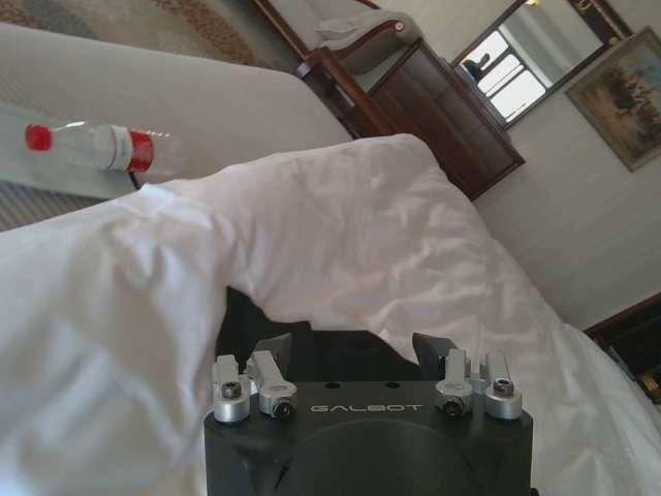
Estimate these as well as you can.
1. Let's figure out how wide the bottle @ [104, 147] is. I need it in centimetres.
6.1 centimetres
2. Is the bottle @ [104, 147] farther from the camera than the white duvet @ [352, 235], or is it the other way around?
the white duvet
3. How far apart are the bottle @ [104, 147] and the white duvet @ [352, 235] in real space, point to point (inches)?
14.8 inches
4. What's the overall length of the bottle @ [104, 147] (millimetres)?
202 millimetres
